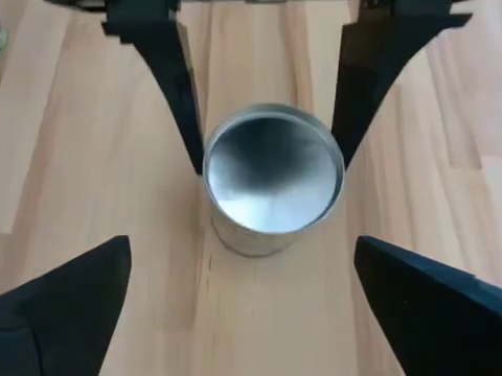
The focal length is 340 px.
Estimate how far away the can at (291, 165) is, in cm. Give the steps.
Real span ~ 6.7 cm
Endpoints: (212, 204), (336, 143)
Span in pixels = sqrt((336 - 212)**2 + (204 - 143)**2) = 138 px
Depth = focal length * real span / span in pixels = 340 * 6.7 / 138 = 16.5 cm
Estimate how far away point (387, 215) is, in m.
0.26
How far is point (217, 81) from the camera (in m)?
0.31
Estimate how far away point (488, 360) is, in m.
0.06
